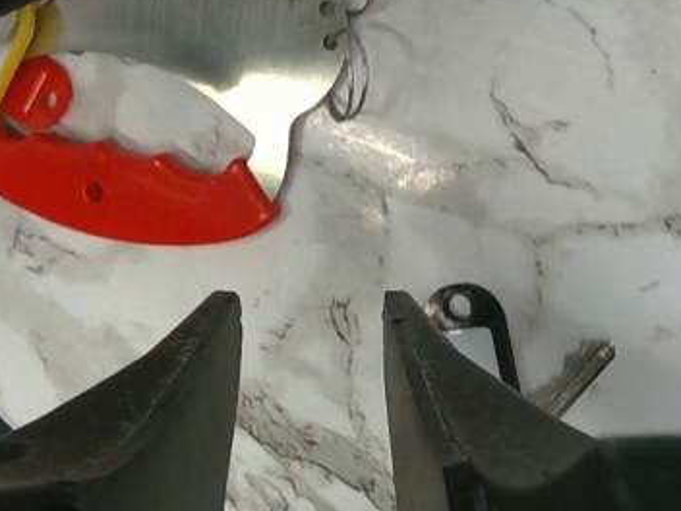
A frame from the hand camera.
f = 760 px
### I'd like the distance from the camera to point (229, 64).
20.7 centimeters

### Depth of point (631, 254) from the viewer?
17.5 centimeters

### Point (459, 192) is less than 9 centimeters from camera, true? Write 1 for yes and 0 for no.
0

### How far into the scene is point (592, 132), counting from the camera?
17.2 centimeters

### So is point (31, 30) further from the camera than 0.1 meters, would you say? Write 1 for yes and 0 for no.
1

